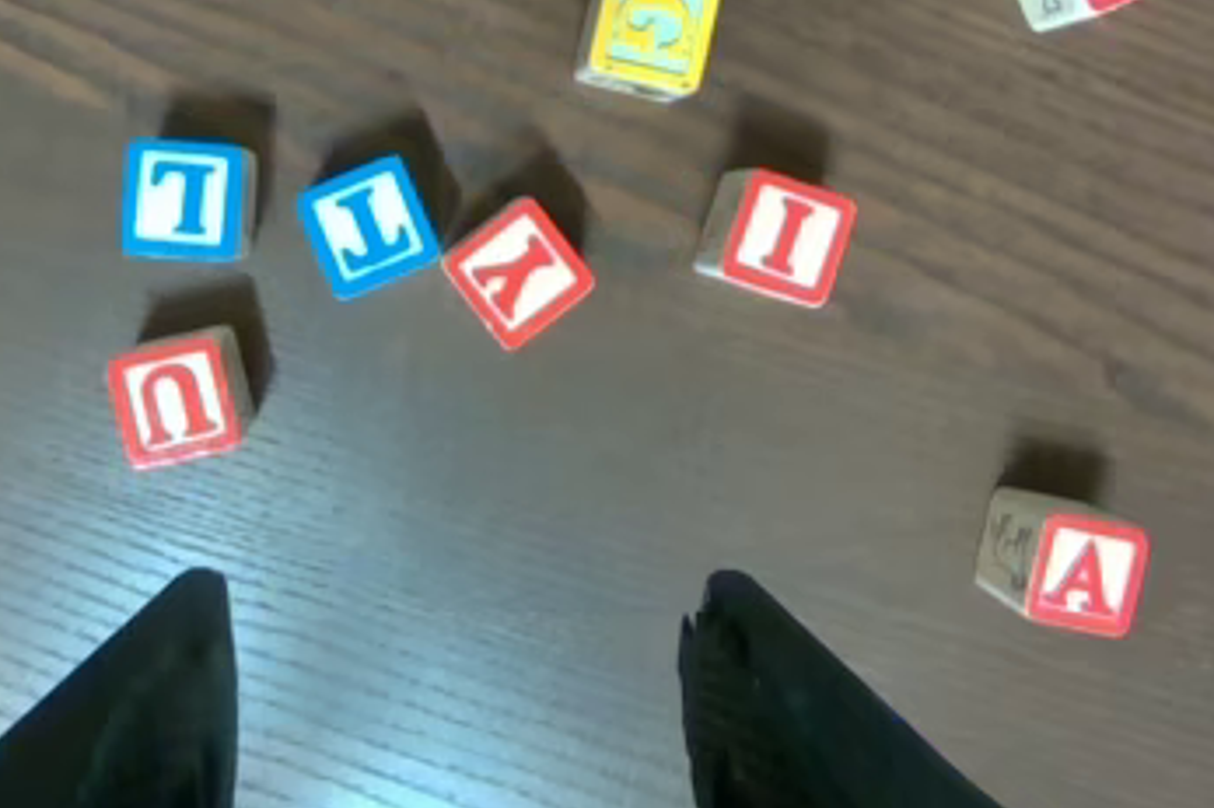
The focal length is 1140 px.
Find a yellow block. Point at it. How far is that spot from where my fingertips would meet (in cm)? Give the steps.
Where the fingertips would meet: pixel (440, 639), depth ≈ 9.5 cm
Yellow block: pixel (659, 5), depth ≈ 30.0 cm
Forward = object depth - fingertip depth = 30.0 - 9.5 = 20.5 cm
Right of the fingertips ≈ 5.6 cm
Down from the fingertips ≈ -9.5 cm
Straight-line distance = √(forward² + right² + down²) = √(20.5² + 5.6² + (-9.5)²) = 23.3 cm
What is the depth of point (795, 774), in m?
0.067
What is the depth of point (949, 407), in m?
0.336
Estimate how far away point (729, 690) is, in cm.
8.2
